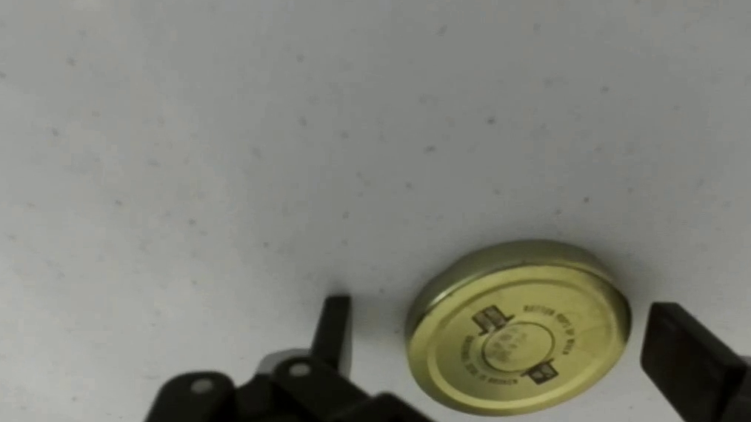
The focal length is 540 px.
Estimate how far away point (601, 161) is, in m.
0.135
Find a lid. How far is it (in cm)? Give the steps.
Position in the image: (519, 317)
Edges: (408, 349), (628, 305)
Span in pixels = √((628 − 408)² + (349 − 305)²) = 224 px
Physical span ≈ 6.5 cm
Depth = focal length × physical span ÷ span in pixels = 540 × 6.5 ÷ 224 = 15.7 cm
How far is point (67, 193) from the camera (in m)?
0.127
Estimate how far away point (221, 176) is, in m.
0.128
